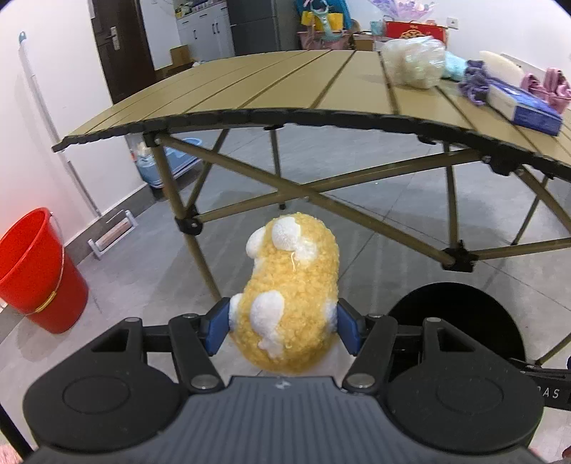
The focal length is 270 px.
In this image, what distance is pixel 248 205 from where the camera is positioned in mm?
344

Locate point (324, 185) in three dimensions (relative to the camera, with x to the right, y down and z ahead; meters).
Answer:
(0.044, -0.058, 0.287)

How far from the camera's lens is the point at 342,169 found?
1046 millimetres

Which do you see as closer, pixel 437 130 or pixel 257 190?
pixel 437 130

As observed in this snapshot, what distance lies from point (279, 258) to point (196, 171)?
112.8 centimetres

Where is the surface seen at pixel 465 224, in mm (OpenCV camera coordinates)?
(618, -47, 757)

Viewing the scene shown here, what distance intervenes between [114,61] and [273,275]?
3411 mm

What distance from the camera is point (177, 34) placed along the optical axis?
8.085 ft

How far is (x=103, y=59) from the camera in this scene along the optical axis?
1.950m

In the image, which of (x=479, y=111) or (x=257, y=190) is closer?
(x=479, y=111)

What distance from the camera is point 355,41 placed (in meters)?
1.285

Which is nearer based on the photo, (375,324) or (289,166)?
(375,324)

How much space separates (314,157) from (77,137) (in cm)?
99.4

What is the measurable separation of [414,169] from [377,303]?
44.4cm

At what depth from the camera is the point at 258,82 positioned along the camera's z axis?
0.888ft

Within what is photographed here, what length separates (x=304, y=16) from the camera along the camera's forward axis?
155.1cm

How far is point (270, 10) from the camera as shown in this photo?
149.8 centimetres
